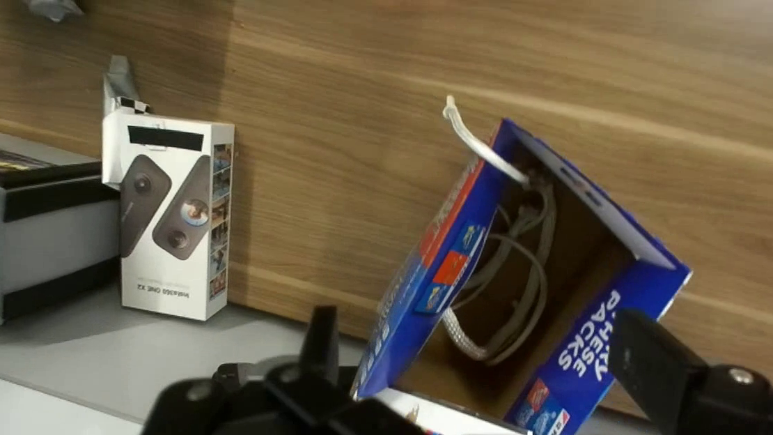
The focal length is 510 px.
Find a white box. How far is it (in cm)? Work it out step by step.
Location: (168, 154)
Edges: (160, 312), (169, 117)
Apparent size = sqrt((169 - 160)^2 + (312 - 117)^2) = 195 px
Actual size ≈ 23.6 cm
Depth = focal length * actual size / apparent size = 510 * 23.6 / 195 = 61.7 cm
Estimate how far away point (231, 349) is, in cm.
60.8
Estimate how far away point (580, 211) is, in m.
0.56
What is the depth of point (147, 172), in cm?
59.1
